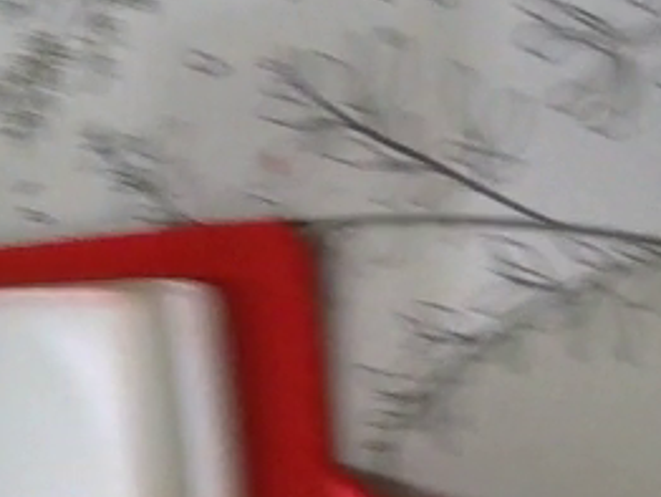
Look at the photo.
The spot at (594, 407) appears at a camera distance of 9.7 centimetres.
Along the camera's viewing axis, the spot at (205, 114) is 12.4 centimetres out.
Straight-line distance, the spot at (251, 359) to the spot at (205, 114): 3.1 centimetres.
